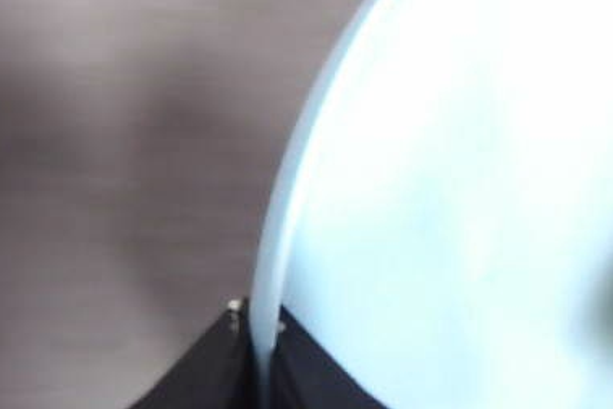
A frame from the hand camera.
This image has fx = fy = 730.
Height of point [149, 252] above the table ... 0.0 centimeters.
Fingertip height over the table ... 11.9 centimeters.
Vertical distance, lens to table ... 24.5 centimeters.
